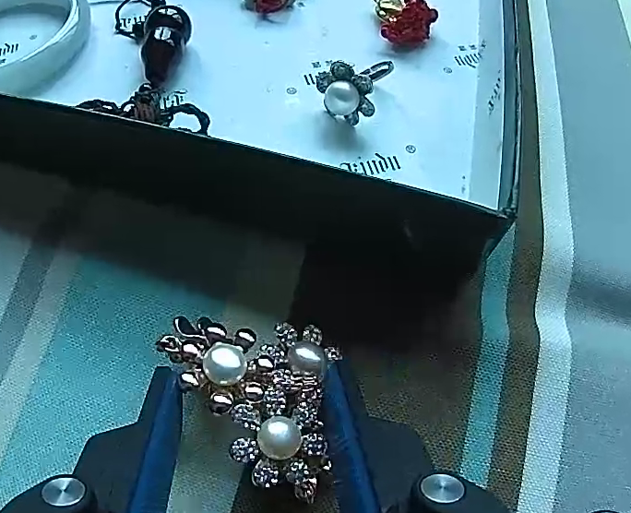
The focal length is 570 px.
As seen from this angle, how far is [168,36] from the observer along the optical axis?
6.87 inches

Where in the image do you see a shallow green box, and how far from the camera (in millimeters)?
(118, 157), 140 millimeters

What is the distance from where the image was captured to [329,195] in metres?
0.131

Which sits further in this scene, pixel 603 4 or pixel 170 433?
pixel 603 4

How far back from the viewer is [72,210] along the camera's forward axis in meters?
0.153

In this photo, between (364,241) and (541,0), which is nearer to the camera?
(364,241)

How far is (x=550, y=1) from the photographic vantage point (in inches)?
9.32

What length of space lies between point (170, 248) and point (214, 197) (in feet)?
0.063

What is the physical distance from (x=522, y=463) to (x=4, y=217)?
0.160 m

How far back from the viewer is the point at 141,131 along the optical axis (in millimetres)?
127

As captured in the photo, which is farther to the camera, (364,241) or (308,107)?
(308,107)

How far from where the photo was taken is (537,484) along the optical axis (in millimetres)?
126

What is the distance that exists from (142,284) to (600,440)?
0.130 metres

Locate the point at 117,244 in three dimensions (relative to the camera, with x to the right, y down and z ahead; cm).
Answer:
(-5.5, -0.3, 15.0)

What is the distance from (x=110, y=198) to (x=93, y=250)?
18 mm

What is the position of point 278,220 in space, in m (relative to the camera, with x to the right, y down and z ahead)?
(-0.010, -0.009, 0.148)

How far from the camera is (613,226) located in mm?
169

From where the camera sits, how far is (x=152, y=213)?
0.510 feet

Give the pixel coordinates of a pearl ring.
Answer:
(344, 94)
